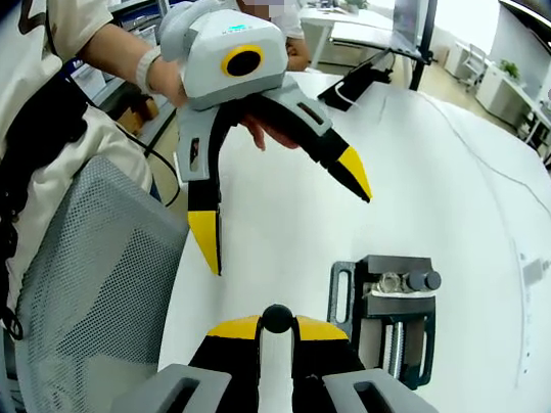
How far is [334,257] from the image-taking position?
242mm

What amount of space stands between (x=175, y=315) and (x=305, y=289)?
15.5 centimetres

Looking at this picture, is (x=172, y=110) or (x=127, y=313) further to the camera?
(x=172, y=110)

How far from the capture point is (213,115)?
149 millimetres

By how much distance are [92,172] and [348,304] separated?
31.3 centimetres

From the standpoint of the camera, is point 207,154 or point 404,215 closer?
point 207,154

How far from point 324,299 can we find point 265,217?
124 mm

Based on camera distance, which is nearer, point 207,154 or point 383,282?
point 207,154

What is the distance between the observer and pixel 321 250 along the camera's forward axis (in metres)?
0.248

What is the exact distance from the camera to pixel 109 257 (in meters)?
0.192

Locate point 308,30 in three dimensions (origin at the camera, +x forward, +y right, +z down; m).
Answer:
(1.685, 0.346, -1.840)

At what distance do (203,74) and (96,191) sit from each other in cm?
17.6

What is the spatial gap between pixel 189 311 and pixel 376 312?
0.656 ft

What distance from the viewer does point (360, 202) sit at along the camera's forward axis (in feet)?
0.919

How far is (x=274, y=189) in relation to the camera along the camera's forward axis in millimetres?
299

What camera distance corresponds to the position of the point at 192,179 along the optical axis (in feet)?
0.465

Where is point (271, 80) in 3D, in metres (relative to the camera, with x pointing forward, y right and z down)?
(0.146, -0.003, -0.097)

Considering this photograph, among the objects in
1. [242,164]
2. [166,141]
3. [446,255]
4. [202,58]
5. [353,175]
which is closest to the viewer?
[202,58]

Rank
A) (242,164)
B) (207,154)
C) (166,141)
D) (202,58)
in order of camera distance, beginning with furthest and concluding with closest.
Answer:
(166,141) → (242,164) → (207,154) → (202,58)

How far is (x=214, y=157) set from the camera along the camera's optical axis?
0.517 ft

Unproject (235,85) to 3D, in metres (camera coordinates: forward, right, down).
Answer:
(0.134, -0.028, -0.085)

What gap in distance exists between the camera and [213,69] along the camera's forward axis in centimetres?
10.9

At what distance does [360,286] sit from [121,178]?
28.8 cm
